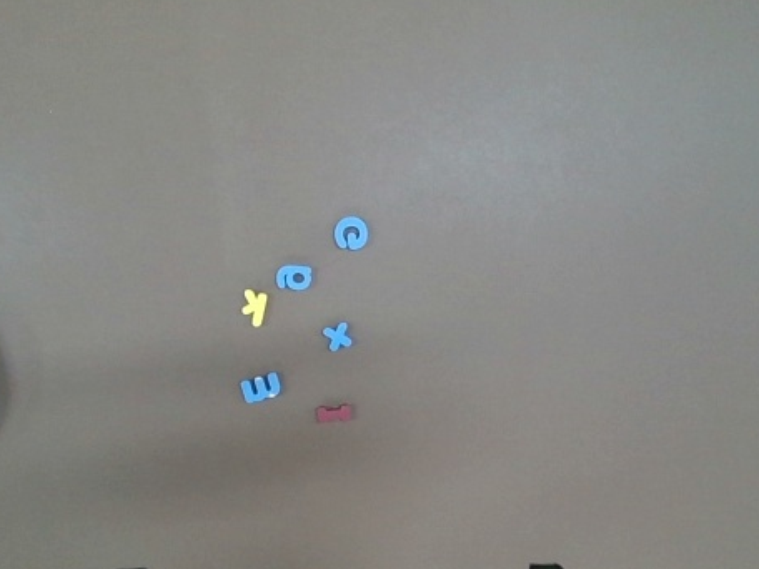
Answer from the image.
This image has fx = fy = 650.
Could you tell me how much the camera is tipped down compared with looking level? 85°
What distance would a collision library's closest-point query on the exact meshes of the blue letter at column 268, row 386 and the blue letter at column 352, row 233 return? 6 in
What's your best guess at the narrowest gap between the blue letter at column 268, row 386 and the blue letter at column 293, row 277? 3 in
